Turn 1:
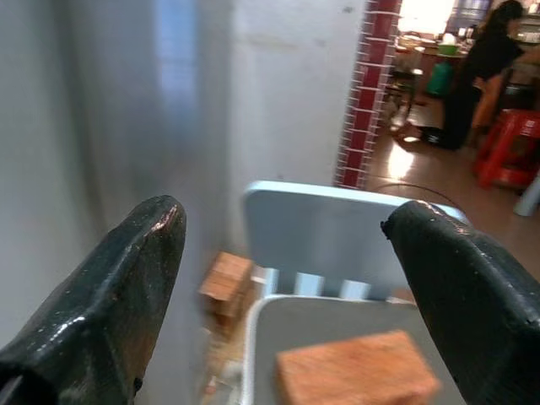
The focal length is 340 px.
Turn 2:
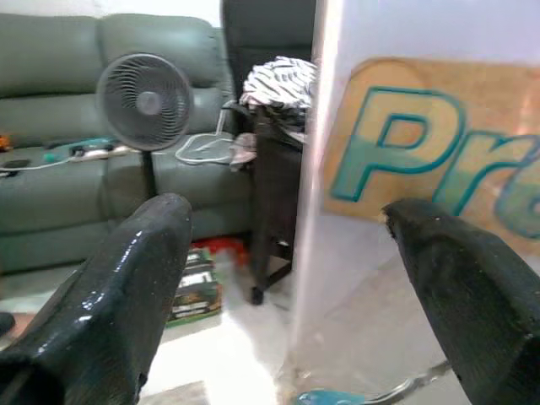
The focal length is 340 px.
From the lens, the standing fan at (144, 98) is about thirty-six inches away.
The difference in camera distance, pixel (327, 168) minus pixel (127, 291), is two inches.
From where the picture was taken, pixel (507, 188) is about four inches away.
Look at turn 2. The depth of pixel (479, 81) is four inches.
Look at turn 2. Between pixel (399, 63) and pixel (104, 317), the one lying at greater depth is pixel (399, 63).
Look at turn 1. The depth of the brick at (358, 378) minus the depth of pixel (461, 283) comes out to fifteen inches.
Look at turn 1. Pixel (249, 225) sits twenty-three inches from the camera.
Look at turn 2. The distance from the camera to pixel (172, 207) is three inches.
